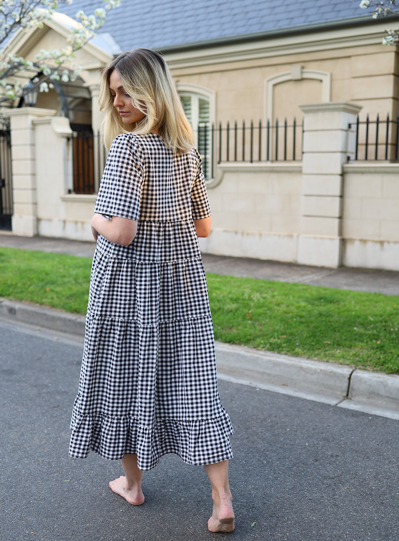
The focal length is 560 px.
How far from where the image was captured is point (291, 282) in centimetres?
769

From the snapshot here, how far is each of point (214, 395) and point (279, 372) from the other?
225 cm

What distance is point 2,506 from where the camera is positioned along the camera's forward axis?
2799 mm

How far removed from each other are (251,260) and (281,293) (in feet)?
9.78

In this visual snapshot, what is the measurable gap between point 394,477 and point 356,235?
6250 millimetres

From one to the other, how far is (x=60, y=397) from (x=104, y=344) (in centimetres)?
193

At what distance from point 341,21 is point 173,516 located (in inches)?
406

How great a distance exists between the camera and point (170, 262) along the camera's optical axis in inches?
99.7

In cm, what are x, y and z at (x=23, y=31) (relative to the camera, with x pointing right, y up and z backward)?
(-457, 621, -1452)

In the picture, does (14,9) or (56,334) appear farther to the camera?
(14,9)

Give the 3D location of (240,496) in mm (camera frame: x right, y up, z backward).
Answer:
(214, -1185, -2932)

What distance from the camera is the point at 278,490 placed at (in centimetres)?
297

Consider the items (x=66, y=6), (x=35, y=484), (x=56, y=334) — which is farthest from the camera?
(x=66, y=6)

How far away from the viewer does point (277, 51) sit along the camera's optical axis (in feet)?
39.1

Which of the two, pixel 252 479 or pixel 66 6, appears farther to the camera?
pixel 66 6

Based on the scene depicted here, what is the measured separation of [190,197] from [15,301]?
493 cm

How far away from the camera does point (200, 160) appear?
2.72 m

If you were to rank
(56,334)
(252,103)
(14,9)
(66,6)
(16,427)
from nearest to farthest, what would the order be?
(16,427) < (56,334) < (14,9) < (252,103) < (66,6)

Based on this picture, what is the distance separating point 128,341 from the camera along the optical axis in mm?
2521

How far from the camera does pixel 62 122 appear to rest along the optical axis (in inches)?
502

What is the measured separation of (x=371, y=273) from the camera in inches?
337

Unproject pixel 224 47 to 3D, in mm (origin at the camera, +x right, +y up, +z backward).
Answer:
(549, 4994, -12531)

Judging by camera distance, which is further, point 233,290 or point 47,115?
point 47,115
